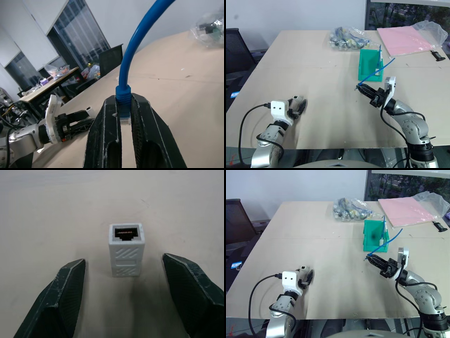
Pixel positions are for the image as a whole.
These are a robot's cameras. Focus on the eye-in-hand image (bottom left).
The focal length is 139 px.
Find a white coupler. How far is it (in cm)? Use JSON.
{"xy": [126, 248], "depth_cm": 8.1}
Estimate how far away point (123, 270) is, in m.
0.09
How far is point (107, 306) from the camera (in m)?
0.09
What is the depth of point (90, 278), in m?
0.10
